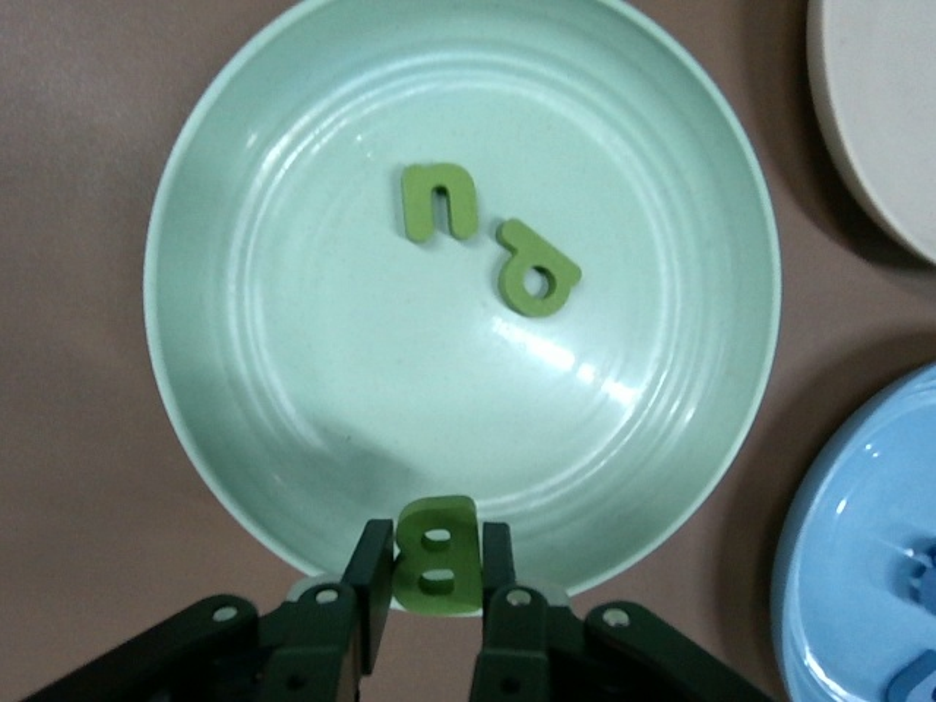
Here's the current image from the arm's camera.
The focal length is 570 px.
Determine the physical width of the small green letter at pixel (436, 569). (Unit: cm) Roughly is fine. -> 2 centimeters.
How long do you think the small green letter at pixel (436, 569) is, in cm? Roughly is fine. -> 3 centimeters.
